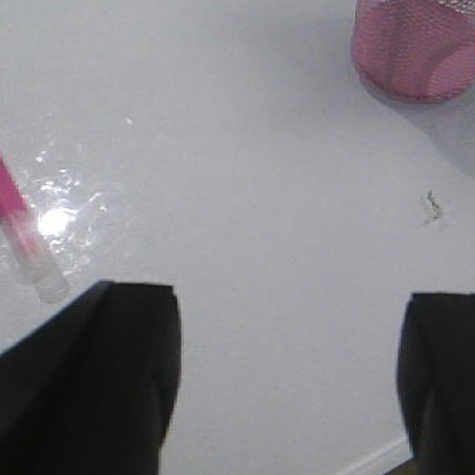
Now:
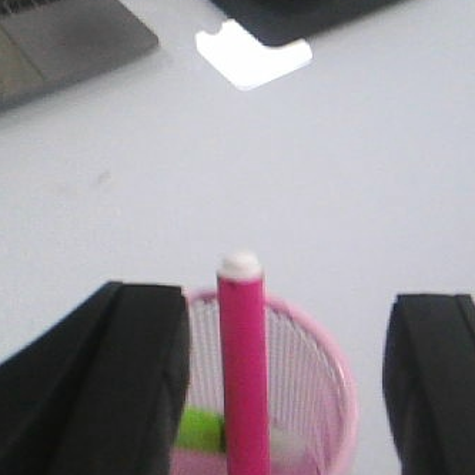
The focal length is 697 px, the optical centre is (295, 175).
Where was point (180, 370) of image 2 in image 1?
on the gripper
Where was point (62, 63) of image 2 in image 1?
out of view
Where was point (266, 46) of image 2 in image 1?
out of view
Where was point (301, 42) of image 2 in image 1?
out of view
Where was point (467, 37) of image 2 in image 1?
out of view
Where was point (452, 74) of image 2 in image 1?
out of view
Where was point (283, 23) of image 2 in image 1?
out of view
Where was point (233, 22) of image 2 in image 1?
out of view
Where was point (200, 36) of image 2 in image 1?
out of view
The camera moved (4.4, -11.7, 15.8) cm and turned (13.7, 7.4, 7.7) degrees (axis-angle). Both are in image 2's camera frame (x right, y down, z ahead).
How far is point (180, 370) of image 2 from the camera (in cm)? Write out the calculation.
In image 1: it moves with the camera, so can't triangulate
Estimated depth: about 10.6 cm
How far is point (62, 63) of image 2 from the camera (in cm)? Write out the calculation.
In image 1: out of view, so can't triangulate
Estimated depth: about 46.6 cm
